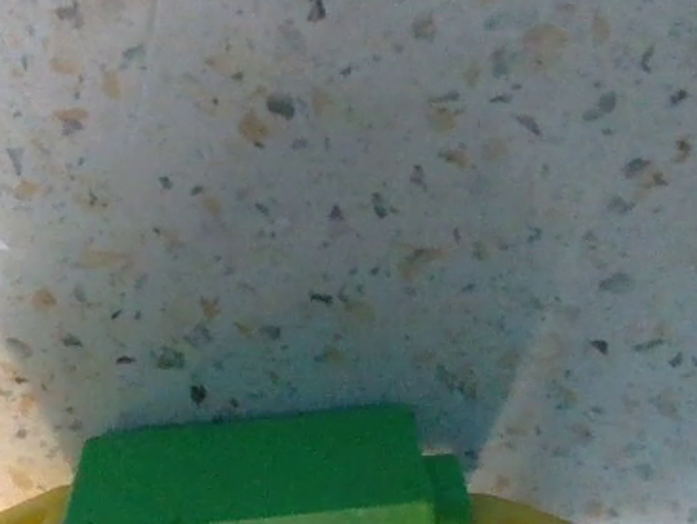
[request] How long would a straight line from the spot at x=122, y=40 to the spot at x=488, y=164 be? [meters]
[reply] Approx. 0.04m
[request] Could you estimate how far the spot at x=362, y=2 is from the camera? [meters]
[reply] Approx. 0.07m
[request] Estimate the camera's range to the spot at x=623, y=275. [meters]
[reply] Approx. 0.09m
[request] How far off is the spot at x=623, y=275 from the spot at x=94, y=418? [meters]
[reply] Approx. 0.06m
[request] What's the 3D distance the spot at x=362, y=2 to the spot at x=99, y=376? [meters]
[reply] Approx. 0.05m
